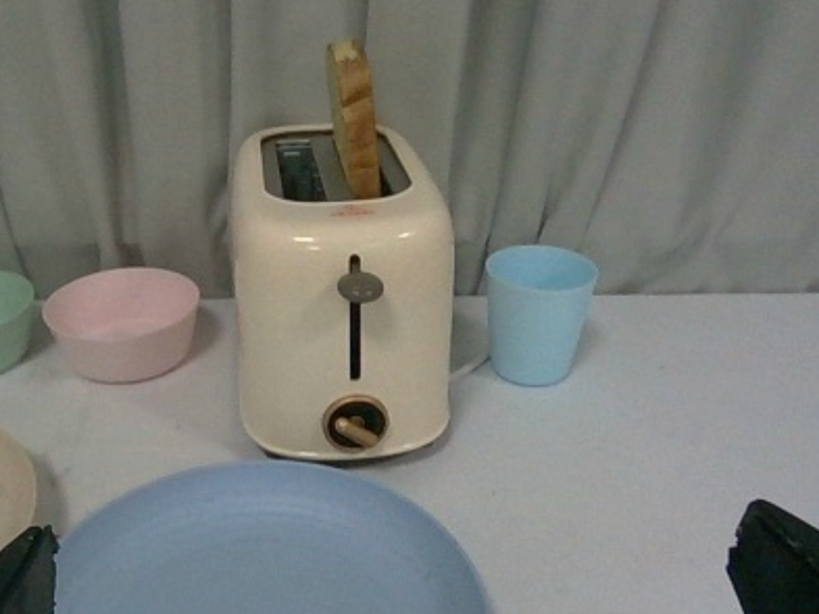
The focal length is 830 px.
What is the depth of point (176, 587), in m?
0.429
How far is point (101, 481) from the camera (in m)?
0.520
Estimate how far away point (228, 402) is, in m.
0.591
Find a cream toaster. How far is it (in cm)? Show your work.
Pixel: (344, 277)
Edge pixels: (236, 298), (450, 287)
Size in pixels = √((450 - 236)² + (298 - 287)²) = 214 px
Real size ≈ 12.4 cm
Depth = focal length × real size / size in pixels = 830 × 12.4 / 214 = 48.1 cm
